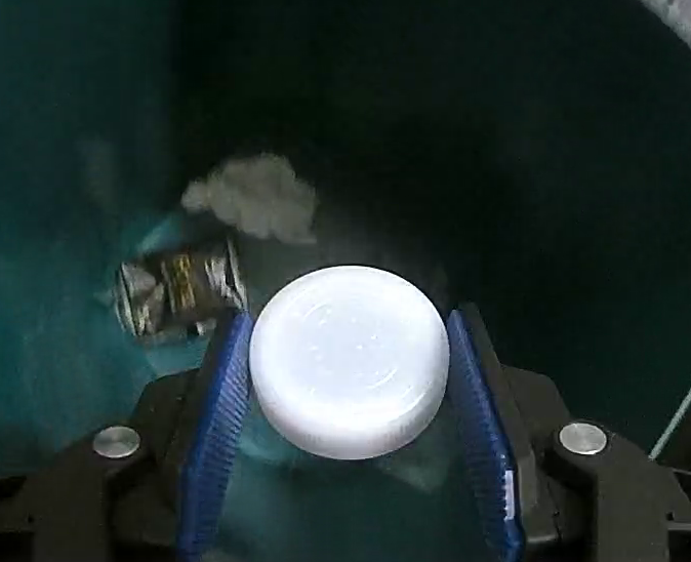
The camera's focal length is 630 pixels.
Q: How much distance lies between point (x=336, y=293) and point (x=116, y=25), point to point? Give it in cm. Digits only.
A: 16.4
Q: Estimate the camera's range to point (x=336, y=293). Give it in cm. Digits only.
A: 12.8
Q: Which of point (x=72, y=199) or point (x=618, y=451) is the shorter distance from the camera?
A: point (x=618, y=451)
Q: What's the depth to point (x=220, y=295)? Give it in cm. Digits only.
A: 38.0
